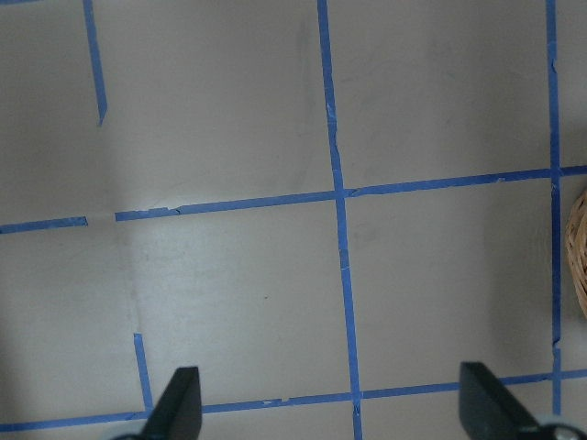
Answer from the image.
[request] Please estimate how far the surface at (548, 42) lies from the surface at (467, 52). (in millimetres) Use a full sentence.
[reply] The direct distance between the surface at (548, 42) and the surface at (467, 52) works out to 87 mm.
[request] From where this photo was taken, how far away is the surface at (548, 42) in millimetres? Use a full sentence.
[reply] The camera depth at the surface at (548, 42) is 445 mm.
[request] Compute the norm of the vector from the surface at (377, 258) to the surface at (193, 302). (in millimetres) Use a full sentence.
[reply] The vector from the surface at (377, 258) to the surface at (193, 302) has a length of 215 mm.
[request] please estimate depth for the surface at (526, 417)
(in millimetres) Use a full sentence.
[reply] Judging by eye, the surface at (526, 417) is 110 mm from the camera.
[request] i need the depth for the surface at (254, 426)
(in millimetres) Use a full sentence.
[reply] The surface at (254, 426) is at a depth of 509 mm.
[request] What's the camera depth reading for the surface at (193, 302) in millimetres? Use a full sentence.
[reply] In this image, the depth of the surface at (193, 302) is roughly 487 mm.
